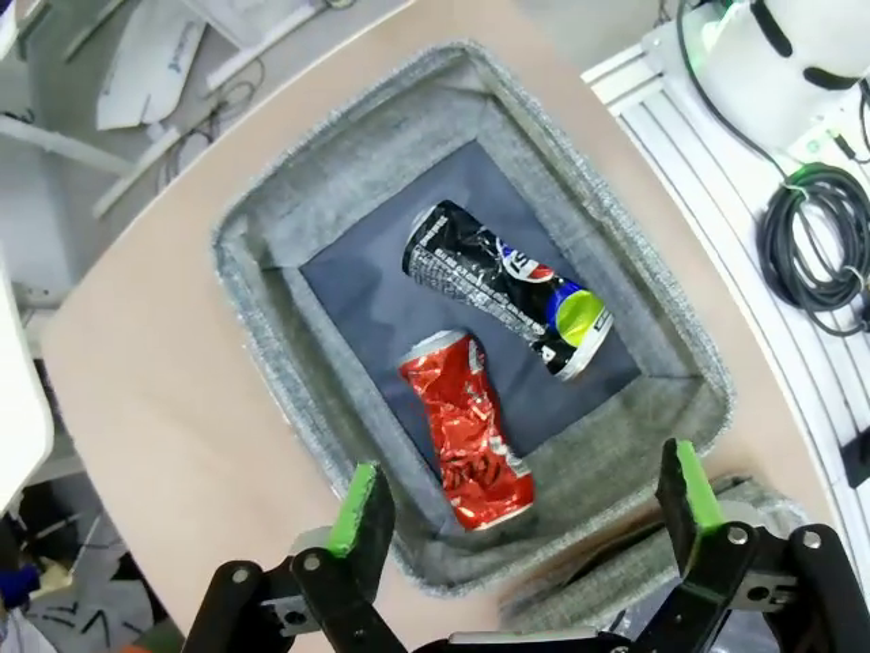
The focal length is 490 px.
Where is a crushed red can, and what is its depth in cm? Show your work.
Position in the image: (487, 482)
Edge pixels: (430, 337), (503, 520)
Size in pixels = sqrt((503 - 430)^2 + (520 - 337)^2) = 197 px
Real size ≈ 12.2 cm
Depth = focal length * real size / size in pixels = 490 * 12.2 / 197 = 30.3 cm
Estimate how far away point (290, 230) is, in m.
0.34
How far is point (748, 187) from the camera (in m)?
0.42
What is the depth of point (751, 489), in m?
0.27
